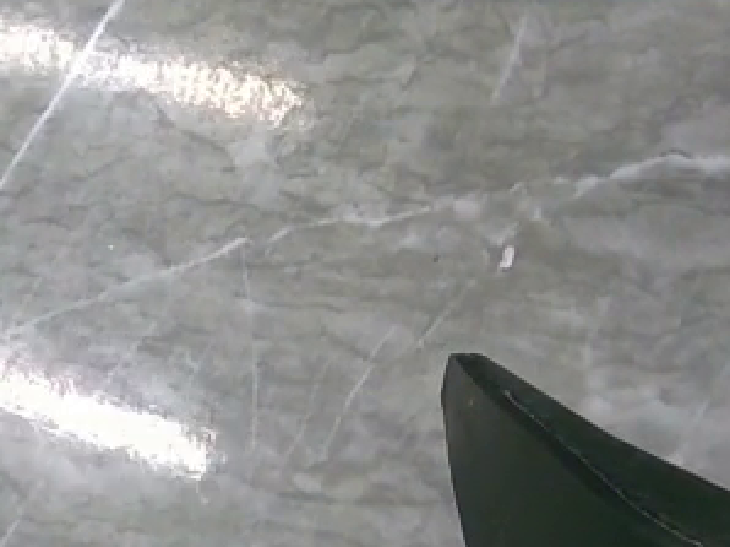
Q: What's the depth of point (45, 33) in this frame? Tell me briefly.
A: The range from the camera to point (45, 33) is 0.323 m.
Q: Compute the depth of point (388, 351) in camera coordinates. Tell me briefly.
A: The scene depth at point (388, 351) is 0.310 m.
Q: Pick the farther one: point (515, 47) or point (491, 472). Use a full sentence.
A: Between point (515, 47) and point (491, 472), the more distant from the lens is point (515, 47).
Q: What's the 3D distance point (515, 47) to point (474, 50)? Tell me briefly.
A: distance from point (515, 47) to point (474, 50) is roughly 0.012 m
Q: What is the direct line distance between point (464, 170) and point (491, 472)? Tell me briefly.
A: Between point (464, 170) and point (491, 472), the distance is 0.190 m.
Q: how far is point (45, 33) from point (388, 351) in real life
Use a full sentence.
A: Point (45, 33) lies at a distance from point (388, 351) of about 0.161 m.
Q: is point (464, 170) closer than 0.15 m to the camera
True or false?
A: False
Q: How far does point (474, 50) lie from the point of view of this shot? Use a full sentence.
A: Seen from the camera, point (474, 50) lies at a depth of 0.304 m.
